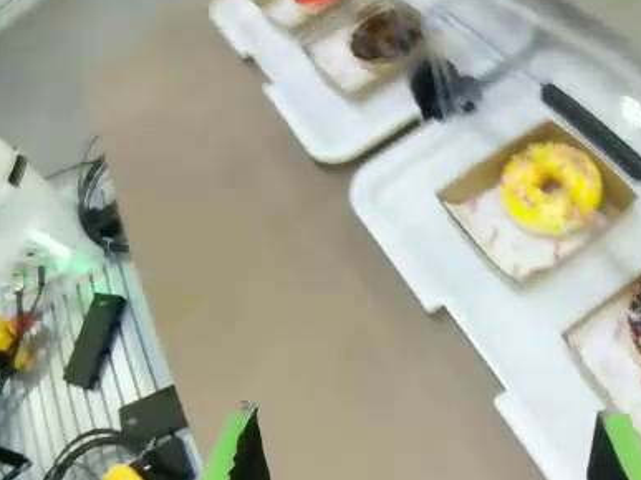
Question: the depth at the spot at (449, 275)?
Answer: 547 millimetres

Question: How far back from the lens is the spot at (612, 216)?
Answer: 512 millimetres

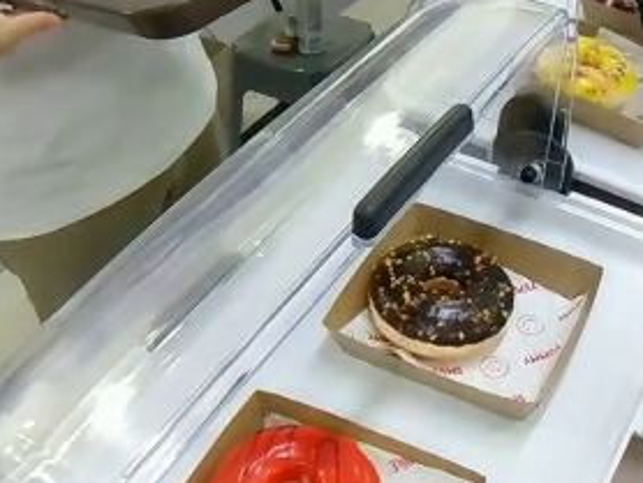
Question: the depth at the spot at (308, 12)?
Answer: 1650 millimetres

Question: How far back from the lens is the chocolate-brown donut at (405, 294)?
Answer: 515 millimetres

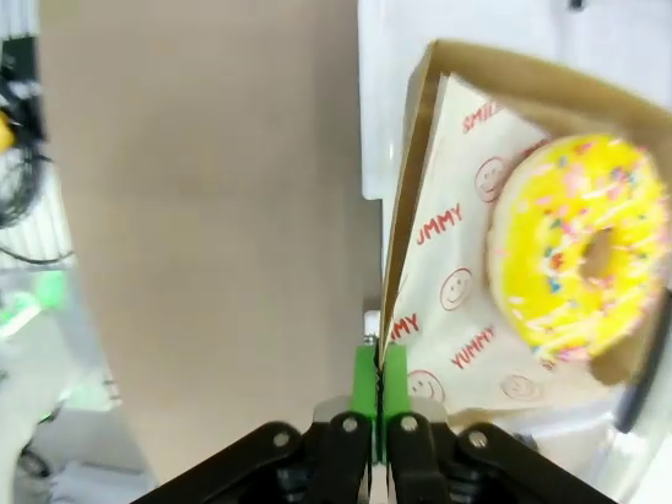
Question: the depth at the yellow sprinkled donut at (581, 247)?
Answer: 145 millimetres

Question: How far back from the lens is the spot at (9, 288)?
Answer: 514 millimetres

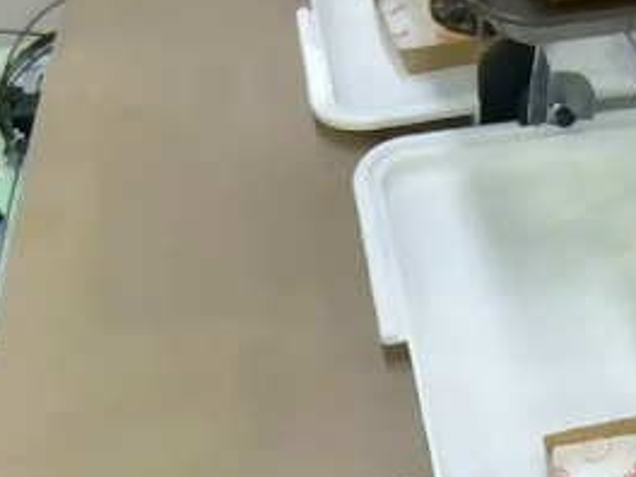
Question: the depth at the spot at (56, 162)?
Answer: 717 millimetres

Question: How far back from the lens is the spot at (22, 10)?
Answer: 2723 millimetres

